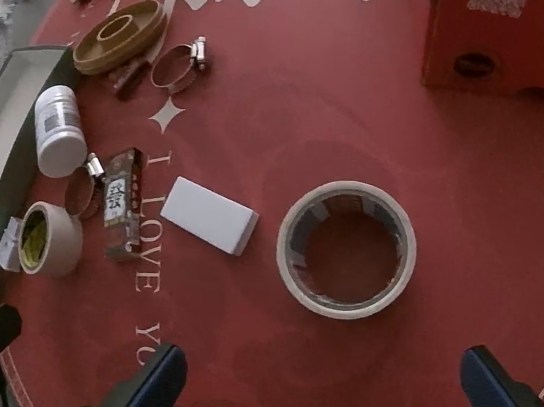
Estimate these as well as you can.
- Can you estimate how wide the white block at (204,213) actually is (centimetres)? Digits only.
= 2.3
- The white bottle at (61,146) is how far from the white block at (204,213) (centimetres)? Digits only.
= 12.6
